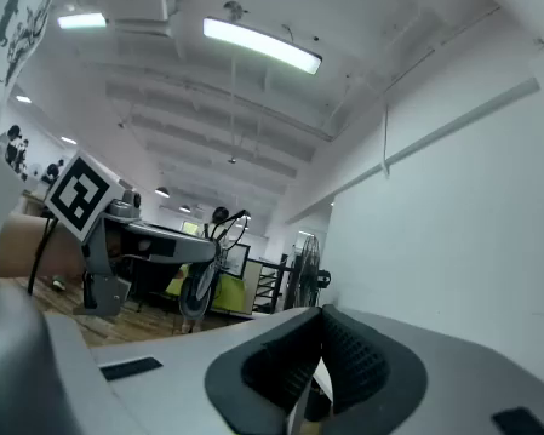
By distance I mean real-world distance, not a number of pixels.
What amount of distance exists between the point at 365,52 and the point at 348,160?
135.1cm

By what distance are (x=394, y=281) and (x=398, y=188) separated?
742mm

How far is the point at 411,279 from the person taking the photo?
88.7 centimetres

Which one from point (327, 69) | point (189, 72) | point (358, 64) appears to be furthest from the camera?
point (189, 72)

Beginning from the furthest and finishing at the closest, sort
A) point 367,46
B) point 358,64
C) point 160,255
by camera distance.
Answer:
point 358,64
point 367,46
point 160,255

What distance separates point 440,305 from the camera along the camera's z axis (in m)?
0.637

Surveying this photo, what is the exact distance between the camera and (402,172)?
1197 mm

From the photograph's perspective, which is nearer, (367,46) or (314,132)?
(367,46)

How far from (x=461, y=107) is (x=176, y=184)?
7.210 meters

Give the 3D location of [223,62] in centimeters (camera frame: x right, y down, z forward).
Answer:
(-87.0, -232.2, 234.0)

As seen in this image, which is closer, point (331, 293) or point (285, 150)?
point (331, 293)

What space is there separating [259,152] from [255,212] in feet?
6.886

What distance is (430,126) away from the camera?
906 millimetres

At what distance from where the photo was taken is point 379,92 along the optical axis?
5.515 ft

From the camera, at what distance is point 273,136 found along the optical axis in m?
3.998

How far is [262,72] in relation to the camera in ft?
7.744

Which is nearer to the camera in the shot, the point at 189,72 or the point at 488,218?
the point at 488,218

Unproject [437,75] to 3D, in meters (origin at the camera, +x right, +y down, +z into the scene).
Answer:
(1.275, -1.198, 0.849)

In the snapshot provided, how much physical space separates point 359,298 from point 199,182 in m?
5.863

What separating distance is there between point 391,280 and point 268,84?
3010 millimetres

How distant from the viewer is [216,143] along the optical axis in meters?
4.669

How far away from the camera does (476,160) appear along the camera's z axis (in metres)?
0.577

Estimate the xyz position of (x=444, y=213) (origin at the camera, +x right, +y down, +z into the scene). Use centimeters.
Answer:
(98.1, -1.5, 75.9)
